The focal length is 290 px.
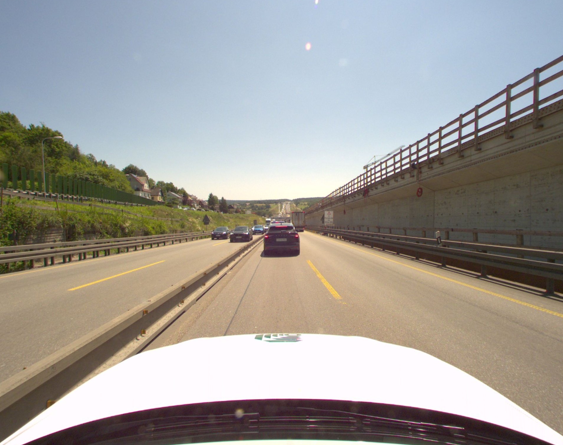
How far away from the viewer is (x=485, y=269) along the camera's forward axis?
926 cm

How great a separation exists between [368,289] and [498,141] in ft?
28.8

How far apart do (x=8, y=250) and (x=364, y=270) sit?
12382mm

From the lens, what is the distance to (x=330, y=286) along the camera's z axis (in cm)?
695

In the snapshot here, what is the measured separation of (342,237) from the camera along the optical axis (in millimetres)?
30160

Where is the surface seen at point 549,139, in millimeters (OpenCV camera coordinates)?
(8204, -2515, 9012)

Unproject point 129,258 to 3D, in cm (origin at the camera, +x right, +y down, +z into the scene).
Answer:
(-763, 178, 1410)

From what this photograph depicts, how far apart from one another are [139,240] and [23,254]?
1262cm

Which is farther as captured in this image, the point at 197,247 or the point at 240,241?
the point at 240,241

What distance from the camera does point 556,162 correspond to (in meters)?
9.68

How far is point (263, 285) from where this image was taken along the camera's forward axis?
7090mm

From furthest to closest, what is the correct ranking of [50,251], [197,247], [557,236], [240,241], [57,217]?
[240,241] → [197,247] → [57,217] → [50,251] → [557,236]

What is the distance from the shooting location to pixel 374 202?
28.0 meters

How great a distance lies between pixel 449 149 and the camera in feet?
46.5

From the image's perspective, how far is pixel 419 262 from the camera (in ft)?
36.4

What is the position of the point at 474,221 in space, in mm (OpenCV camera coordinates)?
(9224, -29, 13935)

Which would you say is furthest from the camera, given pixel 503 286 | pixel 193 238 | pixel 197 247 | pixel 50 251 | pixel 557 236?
pixel 193 238

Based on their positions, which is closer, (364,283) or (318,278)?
(364,283)

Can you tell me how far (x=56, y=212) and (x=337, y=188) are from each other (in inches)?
1325

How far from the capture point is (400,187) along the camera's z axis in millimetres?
19937

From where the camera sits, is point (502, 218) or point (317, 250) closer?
point (502, 218)

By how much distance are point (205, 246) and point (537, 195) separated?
18231 millimetres

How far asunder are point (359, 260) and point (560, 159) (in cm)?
715
